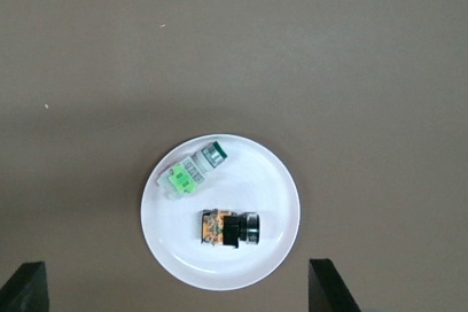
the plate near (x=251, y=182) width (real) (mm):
185
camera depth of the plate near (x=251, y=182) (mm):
524
